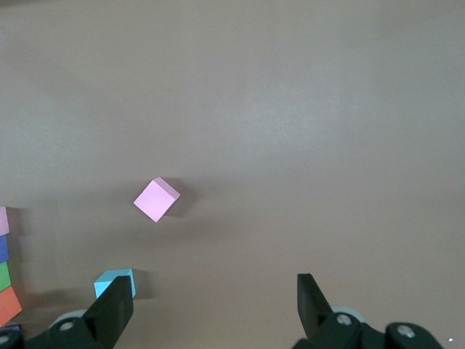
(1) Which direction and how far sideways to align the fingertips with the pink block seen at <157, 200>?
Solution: 136 mm left
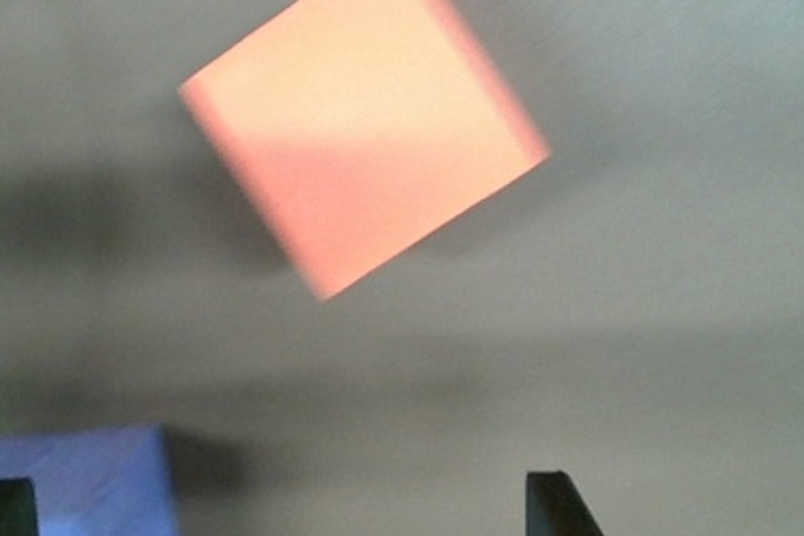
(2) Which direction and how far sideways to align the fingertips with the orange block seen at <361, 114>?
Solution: 16 mm right
